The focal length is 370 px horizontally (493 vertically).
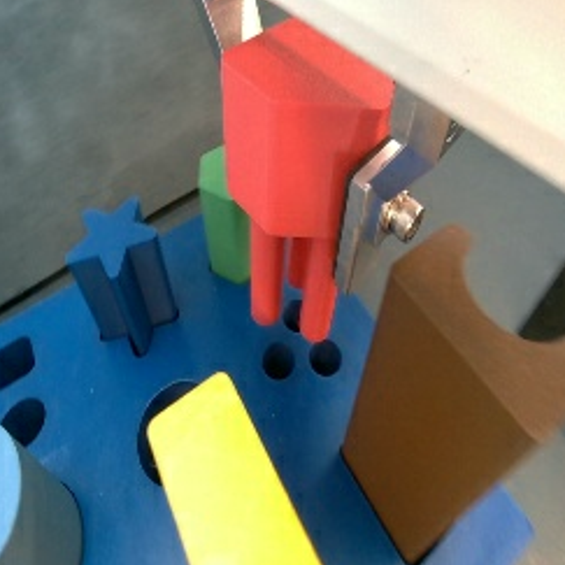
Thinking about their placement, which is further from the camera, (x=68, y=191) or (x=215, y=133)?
(x=215, y=133)

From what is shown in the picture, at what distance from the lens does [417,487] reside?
0.422 feet

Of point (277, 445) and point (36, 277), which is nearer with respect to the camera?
point (277, 445)

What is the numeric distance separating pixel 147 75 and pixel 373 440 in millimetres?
296

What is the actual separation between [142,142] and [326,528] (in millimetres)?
275

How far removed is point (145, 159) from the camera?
0.319 m

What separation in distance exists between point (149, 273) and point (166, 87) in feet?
0.622

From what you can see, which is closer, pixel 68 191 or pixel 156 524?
pixel 156 524

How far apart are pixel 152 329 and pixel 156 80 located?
0.193 metres

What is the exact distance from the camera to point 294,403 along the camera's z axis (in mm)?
191

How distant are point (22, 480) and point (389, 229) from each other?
143mm

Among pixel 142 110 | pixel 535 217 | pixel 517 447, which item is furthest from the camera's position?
pixel 535 217

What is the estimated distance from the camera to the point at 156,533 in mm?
159

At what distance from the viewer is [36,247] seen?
282 mm

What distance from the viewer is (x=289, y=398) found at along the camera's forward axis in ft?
0.633

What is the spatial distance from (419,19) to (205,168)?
15.6cm

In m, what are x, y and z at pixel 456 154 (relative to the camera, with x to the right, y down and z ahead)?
(0.186, -0.102, 0.391)

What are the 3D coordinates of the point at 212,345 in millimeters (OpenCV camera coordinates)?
(-40, 27, 208)

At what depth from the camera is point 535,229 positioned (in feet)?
1.099

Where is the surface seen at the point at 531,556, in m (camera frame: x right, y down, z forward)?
(0.139, 0.115, 0.202)

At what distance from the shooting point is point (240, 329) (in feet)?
0.702

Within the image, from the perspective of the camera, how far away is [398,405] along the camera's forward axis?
122 millimetres

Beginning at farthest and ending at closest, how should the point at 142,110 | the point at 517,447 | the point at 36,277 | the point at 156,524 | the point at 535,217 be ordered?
the point at 535,217
the point at 142,110
the point at 36,277
the point at 156,524
the point at 517,447
